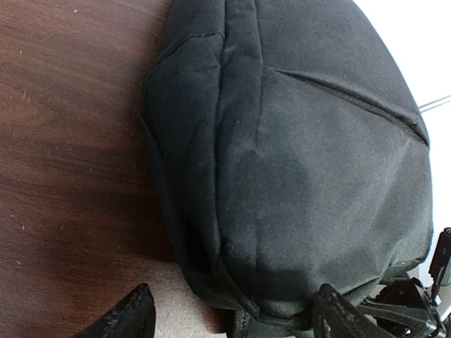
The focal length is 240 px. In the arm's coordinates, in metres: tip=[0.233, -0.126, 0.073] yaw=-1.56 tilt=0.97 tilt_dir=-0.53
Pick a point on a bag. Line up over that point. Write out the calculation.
Bag: at (287, 141)
Going straight down, the gripper lands at: (233, 299)
Gap right in the image ≈ 0.008 m
Gap up in the image ≈ 0.067 m
Image right, in the arm's axes = (cos(yaw), sin(yaw)) = (cos(-1.56), sin(-1.56)) = (0.011, -1.000)
Image up, in the arm's axes = (-sin(yaw), cos(yaw)) = (1.000, 0.011)
Move = gap right × image right + gap up × image up = 0.008 × (0.011, -1.000) + 0.067 × (1.000, 0.011) = (0.067, -0.007) m
Goal = tip + move = (0.233, -0.126) + (0.067, -0.007) = (0.300, -0.133) m
Length of the move = √(0.067² + (-0.007)²) = 0.067 m
Lined up before moving (within 0.02 m)? 0.067 ≥ 0.02, so no
